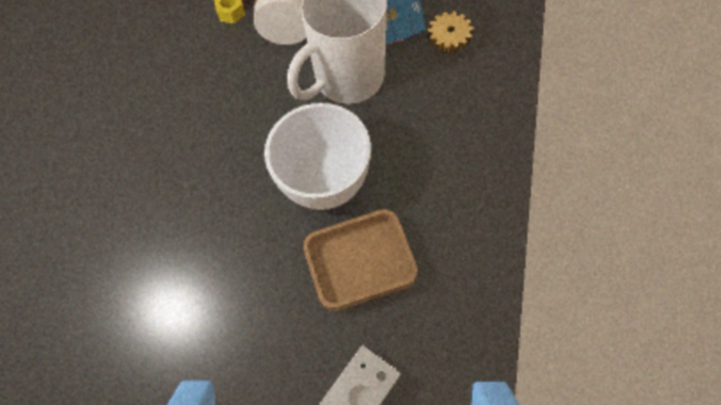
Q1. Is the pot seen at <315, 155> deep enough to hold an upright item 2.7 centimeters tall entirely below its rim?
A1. Yep

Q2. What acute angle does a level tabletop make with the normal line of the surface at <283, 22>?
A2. 0°

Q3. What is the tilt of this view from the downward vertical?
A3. 23°

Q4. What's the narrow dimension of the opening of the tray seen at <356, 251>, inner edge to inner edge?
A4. 7.1 centimeters

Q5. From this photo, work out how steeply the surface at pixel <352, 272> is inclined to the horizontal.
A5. 0°

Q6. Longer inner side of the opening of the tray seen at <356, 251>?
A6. 9.0 centimeters

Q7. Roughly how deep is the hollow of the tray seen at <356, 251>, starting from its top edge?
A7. 1.6 centimeters

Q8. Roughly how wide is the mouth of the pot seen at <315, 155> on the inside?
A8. 9.4 centimeters

